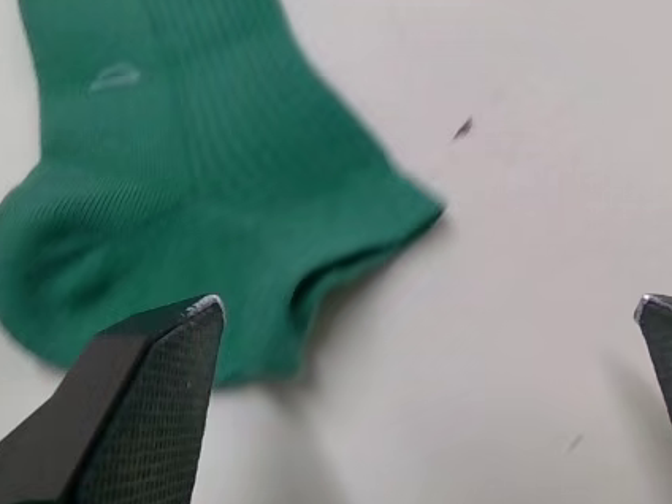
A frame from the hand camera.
Out of pixel 387,503 and pixel 149,252, the one further from the camera is pixel 149,252.
The z-distance from the camera to pixel 492,165 is 0.168 metres.
Pixel 387,503 lies at a distance from pixel 129,339 of about 0.073 metres.
The camera's distance to pixel 7,308 comes out to 0.150 metres.
The depth at pixel 233,198 is 0.161 metres.
The camera is separated from pixel 129,339 by 0.076 metres.
